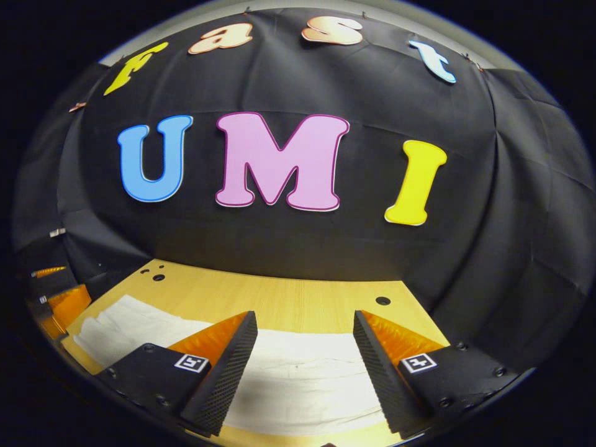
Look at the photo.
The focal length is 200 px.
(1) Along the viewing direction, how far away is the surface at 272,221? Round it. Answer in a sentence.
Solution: The distance between the lens and the surface at 272,221 is 61 centimeters.
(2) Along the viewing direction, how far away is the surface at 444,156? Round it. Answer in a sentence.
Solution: The distance between the lens and the surface at 444,156 is 46 centimeters.
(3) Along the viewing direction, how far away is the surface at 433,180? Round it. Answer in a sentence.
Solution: The distance between the lens and the surface at 433,180 is 51 centimeters.
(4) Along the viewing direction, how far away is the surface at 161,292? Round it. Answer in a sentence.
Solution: The distance between the lens and the surface at 161,292 is 56 centimeters.
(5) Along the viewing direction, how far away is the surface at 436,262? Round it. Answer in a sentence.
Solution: The distance between the lens and the surface at 436,262 is 67 centimeters.
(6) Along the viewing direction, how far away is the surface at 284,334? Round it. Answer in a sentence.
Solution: The distance between the lens and the surface at 284,334 is 44 centimeters.
